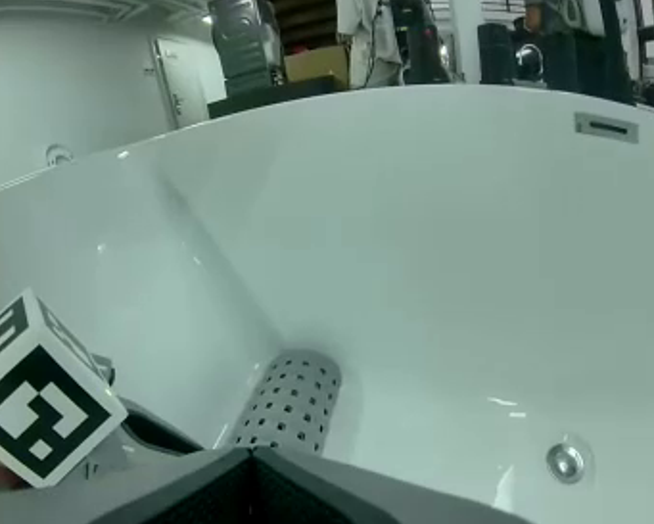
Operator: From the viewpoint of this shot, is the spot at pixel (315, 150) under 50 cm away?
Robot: yes
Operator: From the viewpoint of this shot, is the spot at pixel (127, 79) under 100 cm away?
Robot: no
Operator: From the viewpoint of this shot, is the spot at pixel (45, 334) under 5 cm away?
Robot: no
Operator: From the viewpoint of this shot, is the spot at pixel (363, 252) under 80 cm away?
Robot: yes
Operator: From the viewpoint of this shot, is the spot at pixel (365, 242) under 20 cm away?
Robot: no
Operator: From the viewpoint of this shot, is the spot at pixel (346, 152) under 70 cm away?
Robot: yes
